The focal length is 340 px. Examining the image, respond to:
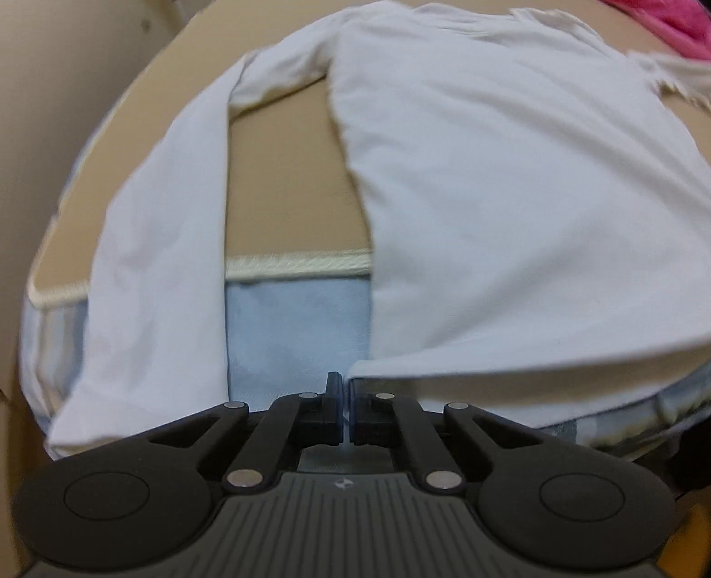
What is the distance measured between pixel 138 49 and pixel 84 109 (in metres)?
0.584

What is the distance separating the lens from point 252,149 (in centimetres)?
24.7

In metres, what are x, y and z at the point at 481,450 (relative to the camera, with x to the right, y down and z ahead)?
(0.029, 0.037, 0.069)

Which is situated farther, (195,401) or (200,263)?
(200,263)

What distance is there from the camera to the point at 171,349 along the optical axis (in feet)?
0.579

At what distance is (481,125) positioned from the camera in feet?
0.723

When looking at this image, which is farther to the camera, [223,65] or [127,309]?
[223,65]

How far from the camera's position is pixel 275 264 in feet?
0.642

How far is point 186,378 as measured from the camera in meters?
0.168

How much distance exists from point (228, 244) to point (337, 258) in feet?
0.241

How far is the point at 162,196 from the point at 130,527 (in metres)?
0.243

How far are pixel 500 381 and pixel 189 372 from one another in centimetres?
16.2

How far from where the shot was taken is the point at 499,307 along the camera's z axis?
0.537 ft

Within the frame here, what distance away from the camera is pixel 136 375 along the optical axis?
0.546ft

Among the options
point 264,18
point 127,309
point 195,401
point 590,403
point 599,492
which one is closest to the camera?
point 599,492

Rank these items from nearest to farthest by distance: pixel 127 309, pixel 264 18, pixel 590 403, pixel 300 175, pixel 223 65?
pixel 590 403 < pixel 127 309 < pixel 300 175 < pixel 223 65 < pixel 264 18

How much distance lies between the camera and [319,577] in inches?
1.40

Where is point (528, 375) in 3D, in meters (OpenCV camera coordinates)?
(0.082, 0.040, 0.142)

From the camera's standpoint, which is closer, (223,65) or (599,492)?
(599,492)

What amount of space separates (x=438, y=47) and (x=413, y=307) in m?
0.295

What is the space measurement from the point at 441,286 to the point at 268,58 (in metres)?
0.321

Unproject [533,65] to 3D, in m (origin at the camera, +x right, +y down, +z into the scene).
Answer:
(0.190, -0.238, 0.266)

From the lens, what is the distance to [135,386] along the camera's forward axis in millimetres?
163
